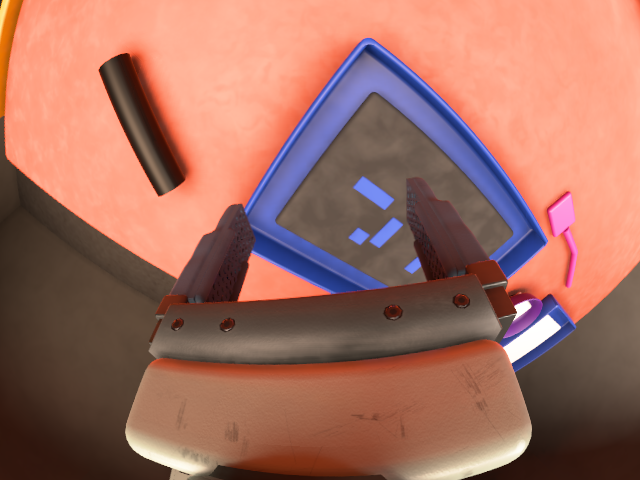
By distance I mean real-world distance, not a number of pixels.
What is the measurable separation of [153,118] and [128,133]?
42 millimetres

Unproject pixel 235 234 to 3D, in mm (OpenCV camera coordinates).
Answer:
(-45, -3, 136)

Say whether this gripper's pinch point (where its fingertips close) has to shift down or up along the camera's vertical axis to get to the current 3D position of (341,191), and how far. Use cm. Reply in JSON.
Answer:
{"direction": "up", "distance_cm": 5.0}

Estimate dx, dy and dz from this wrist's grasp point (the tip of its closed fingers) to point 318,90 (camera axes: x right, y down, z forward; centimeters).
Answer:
(-0.5, -17.2, 14.4)

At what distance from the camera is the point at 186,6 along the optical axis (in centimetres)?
21.6

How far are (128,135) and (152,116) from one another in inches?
1.70

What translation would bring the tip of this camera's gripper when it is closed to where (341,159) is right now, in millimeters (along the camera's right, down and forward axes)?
(25, -88, 181)

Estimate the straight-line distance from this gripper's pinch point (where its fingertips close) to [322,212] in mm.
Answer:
232

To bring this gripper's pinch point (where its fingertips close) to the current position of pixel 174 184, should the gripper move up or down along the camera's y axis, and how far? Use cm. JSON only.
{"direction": "up", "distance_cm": 6.3}

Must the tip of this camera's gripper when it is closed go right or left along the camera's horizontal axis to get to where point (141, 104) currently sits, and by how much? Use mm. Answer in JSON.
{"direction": "left", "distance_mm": 246}

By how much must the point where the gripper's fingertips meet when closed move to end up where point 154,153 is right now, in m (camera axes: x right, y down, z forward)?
(-0.232, -0.102, 0.149)

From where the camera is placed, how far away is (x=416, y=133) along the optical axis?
30.5cm

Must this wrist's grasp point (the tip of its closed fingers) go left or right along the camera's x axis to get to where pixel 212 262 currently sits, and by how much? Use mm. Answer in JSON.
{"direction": "left", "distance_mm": 50}

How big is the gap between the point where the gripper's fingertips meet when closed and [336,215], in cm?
23.4

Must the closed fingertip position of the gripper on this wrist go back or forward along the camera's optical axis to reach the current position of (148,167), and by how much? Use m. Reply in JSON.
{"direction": "forward", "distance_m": 0.155}

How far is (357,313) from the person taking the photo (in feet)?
0.20

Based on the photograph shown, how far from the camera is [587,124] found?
0.26 meters

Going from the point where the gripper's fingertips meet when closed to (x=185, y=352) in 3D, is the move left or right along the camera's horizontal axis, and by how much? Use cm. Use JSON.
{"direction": "left", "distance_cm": 3.9}

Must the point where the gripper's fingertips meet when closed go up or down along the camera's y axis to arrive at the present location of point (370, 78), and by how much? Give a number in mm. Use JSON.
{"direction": "up", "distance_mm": 182}

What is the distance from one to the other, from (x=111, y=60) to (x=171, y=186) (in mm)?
211
